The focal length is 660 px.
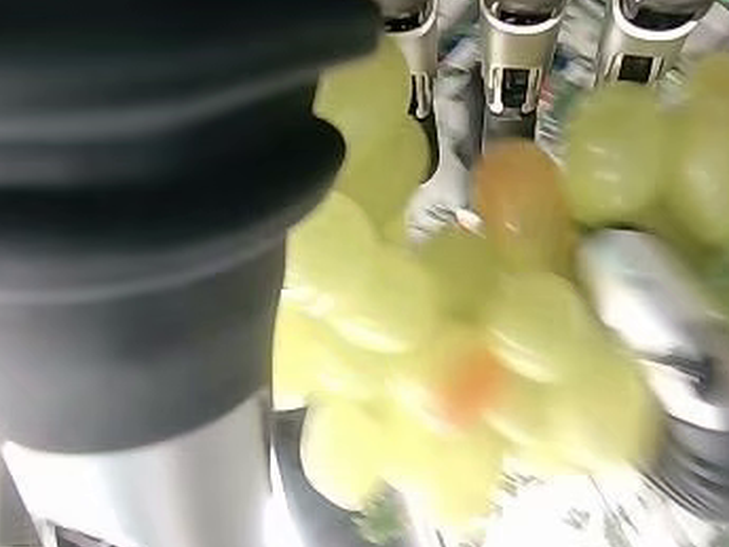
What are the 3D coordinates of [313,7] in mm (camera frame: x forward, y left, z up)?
(65, 4, 24)

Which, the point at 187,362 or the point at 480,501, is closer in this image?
the point at 187,362

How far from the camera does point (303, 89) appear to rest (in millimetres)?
77

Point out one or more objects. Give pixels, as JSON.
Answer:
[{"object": "grapes", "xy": [664, 180]}]

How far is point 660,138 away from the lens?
14.2 cm

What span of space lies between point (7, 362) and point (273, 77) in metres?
0.047

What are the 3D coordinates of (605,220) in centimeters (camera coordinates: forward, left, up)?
(14.8, -5.4, 1.2)

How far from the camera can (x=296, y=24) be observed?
0.065 metres

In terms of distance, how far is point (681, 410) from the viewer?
159mm

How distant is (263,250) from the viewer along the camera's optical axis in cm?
8.1

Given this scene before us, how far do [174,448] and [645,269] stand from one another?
0.338 feet

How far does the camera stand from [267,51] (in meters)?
0.064

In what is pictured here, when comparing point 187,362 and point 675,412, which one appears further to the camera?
point 675,412

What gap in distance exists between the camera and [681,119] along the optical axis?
0.142 m

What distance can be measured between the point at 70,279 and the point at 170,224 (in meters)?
0.012

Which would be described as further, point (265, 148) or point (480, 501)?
point (480, 501)

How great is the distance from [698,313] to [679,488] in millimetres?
67

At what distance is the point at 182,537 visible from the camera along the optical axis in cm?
10.2
